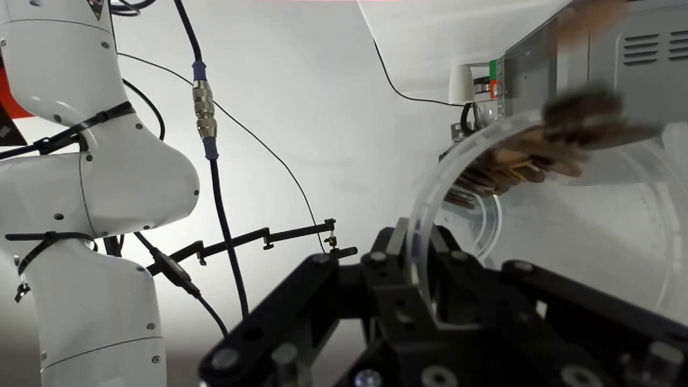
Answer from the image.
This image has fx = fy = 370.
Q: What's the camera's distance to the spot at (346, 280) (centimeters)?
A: Approx. 12.3 cm
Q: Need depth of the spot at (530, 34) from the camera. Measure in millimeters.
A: Approx. 679 mm
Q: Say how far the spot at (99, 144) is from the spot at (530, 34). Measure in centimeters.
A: Approx. 72.2 cm
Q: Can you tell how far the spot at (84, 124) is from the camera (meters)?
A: Approx. 0.421 m
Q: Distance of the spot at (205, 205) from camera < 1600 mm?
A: No
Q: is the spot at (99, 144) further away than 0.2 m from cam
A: Yes
